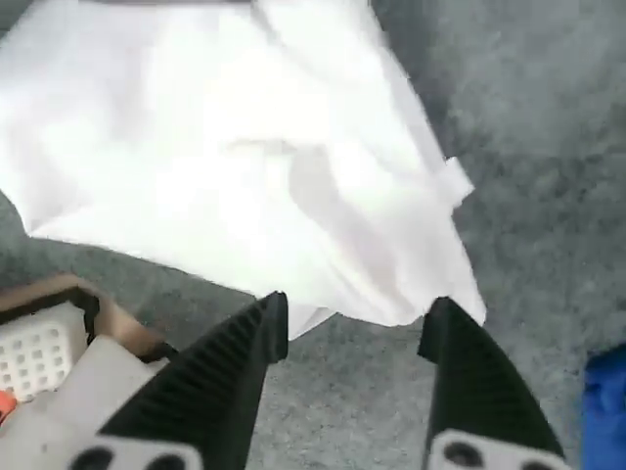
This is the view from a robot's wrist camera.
(1) Of the spot at x=305, y=409 and the spot at x=148, y=276, which has the smaller depth?
Solution: spot at x=148, y=276
(2) Straight-line distance, the spot at x=101, y=307 to the spot at x=488, y=426? In centimeters, please. Just the number.
Solution: 19.9
(3) If I drew a straight line from the spot at x=72, y=159 to the spot at x=340, y=384, how long would it be? In centimeters, please. Just the number.
Solution: 16.9
(4) Depth of the spot at x=101, y=307 from the viewer? In centimeters, please. Just the number.
Solution: 22.4
(5) Which object, the spot at x=72, y=159 or the spot at x=340, y=384, has more distance to the camera?
Solution: spot at x=340, y=384
(6) Measure how much further back the spot at x=142, y=139 is relative to the spot at x=488, y=426. In centimeters, please. Just the number.
Solution: 10.5
